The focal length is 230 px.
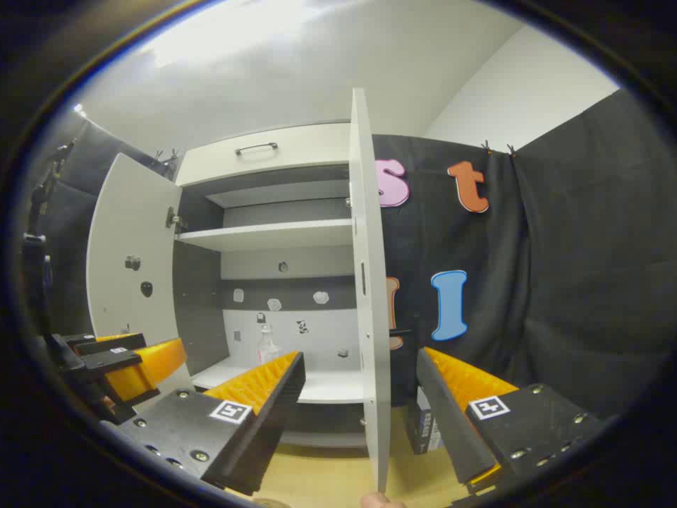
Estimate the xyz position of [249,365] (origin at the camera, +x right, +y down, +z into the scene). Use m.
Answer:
(-0.313, 0.423, 0.639)

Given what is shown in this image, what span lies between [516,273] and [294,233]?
87.0cm

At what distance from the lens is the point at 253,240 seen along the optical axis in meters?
0.586

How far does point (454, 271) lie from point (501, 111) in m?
1.247

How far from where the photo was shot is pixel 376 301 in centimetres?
19.5

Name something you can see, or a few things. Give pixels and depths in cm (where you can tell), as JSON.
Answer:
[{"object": "bottle", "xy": [266, 345]}, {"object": "small box", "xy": [425, 424], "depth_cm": 40.3}]

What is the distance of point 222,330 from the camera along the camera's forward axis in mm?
674

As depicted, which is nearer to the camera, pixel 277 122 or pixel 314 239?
pixel 314 239

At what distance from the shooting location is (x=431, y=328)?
76.3 cm

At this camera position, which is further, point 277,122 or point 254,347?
point 277,122

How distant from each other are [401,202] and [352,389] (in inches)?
28.66

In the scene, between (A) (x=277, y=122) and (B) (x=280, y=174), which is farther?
(A) (x=277, y=122)

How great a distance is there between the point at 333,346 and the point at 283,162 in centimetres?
63.5

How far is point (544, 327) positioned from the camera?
0.580 m

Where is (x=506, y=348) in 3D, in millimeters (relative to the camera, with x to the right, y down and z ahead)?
(736, 476, 711)

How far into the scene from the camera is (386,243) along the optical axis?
2.619 ft

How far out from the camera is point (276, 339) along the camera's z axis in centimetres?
69.7

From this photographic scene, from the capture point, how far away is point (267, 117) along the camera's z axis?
5.291 ft
